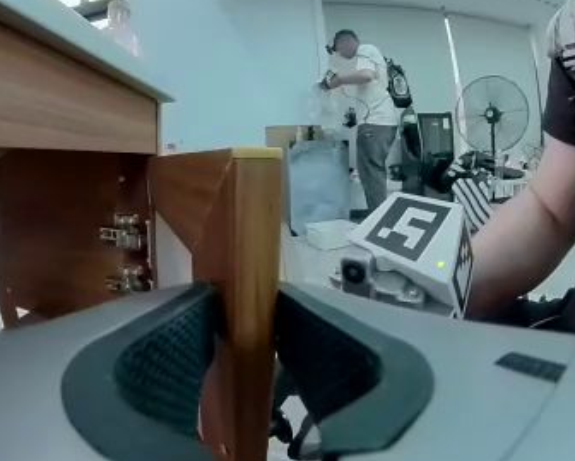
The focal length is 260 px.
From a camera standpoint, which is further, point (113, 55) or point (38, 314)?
point (38, 314)

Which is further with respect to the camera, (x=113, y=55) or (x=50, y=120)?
(x=113, y=55)

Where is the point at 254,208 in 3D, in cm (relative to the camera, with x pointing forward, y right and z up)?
(9.8, -1.2, 0.8)

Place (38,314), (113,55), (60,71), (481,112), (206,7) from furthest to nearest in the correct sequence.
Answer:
(481,112), (206,7), (38,314), (113,55), (60,71)

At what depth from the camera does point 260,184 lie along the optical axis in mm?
96

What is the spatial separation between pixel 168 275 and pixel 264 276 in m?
0.283

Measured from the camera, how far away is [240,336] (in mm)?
110

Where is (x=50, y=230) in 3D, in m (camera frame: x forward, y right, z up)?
(0.298, -0.347, -0.023)

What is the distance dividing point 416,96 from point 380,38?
83.2cm

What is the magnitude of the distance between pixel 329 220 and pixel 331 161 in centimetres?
52.5

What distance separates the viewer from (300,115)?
252.4 centimetres

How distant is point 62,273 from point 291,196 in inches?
79.31

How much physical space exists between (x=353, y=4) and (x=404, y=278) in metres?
3.518

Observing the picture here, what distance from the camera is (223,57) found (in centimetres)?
226.1

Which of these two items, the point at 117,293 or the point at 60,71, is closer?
the point at 60,71

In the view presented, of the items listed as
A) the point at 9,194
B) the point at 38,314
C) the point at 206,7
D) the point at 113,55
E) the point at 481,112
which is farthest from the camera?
the point at 481,112

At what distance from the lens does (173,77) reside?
89.47 inches

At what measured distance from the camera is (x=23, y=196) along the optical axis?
27.9cm

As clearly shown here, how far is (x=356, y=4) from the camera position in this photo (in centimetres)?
233.5

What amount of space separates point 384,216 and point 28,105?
27.1 centimetres

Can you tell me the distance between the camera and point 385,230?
0.209 meters

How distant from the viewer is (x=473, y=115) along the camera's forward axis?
8.081 feet

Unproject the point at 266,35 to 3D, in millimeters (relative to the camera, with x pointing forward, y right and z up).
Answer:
(2225, -170, 2055)
